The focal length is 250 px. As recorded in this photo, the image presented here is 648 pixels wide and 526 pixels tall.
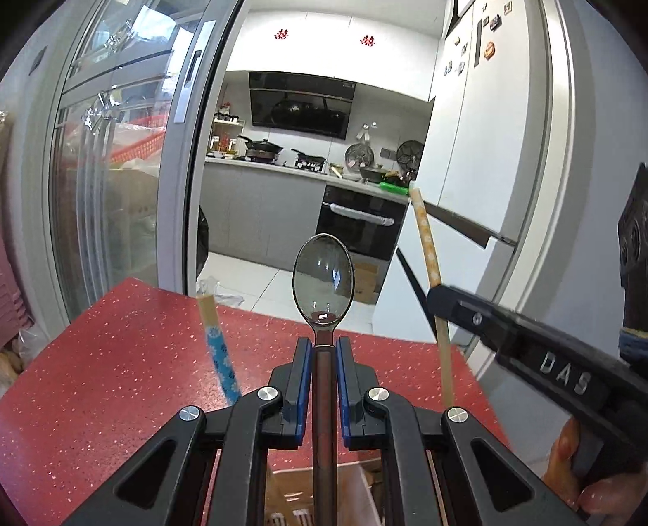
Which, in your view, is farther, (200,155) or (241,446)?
(200,155)

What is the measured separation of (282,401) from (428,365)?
0.43m

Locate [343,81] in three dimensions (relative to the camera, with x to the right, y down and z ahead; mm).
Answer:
(147, -1404, 1606)

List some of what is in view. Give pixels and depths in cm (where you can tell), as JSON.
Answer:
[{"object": "white fridge", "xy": [487, 140], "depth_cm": 53.6}, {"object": "blue-patterned chopstick", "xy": [219, 351], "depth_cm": 9.5}, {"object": "cardboard box", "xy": [346, 492]}, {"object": "red speckled table", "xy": [115, 347], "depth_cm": 28.1}, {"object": "sliding glass door", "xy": [115, 162]}, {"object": "metal spoon", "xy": [323, 277], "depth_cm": 14.1}]

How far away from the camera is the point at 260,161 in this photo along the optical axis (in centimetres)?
192.9

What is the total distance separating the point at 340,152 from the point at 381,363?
211.2 cm

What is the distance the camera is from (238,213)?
1.92 metres

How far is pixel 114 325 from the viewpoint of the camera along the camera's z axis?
318 millimetres

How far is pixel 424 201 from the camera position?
3.436 ft

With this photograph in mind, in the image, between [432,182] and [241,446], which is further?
[432,182]

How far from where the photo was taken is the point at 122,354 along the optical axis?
0.906 ft

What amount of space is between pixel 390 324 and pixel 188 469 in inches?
45.39

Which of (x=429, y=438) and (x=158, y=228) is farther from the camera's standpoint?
(x=158, y=228)

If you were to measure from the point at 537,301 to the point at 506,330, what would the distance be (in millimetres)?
404

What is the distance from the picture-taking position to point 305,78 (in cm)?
164.9

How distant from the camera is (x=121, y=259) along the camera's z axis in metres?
0.55

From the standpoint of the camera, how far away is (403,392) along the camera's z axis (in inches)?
13.78

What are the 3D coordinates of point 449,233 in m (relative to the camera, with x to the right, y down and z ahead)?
(0.390, -0.096, 0.724)
